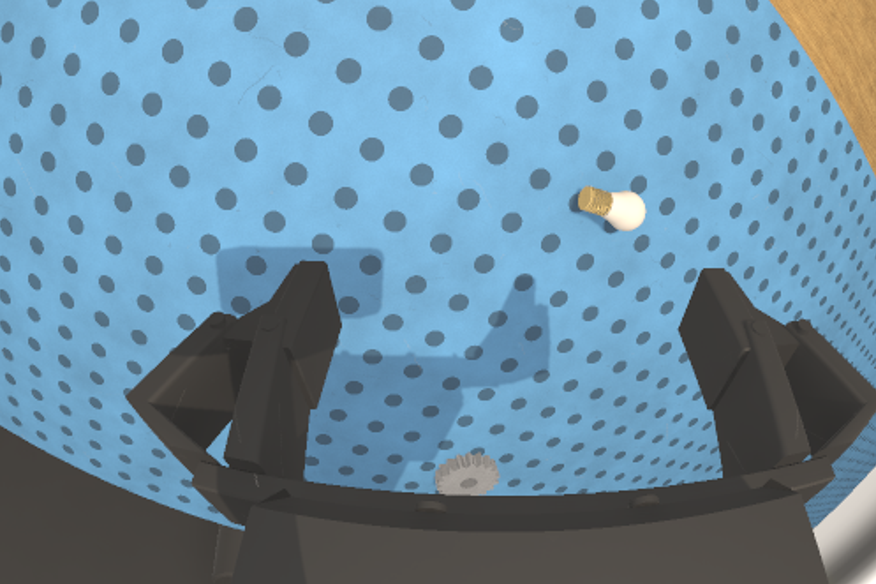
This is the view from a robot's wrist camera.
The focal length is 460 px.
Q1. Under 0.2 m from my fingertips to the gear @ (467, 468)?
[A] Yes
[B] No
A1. [B] No

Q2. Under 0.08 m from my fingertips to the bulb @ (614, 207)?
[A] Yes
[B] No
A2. [B] No

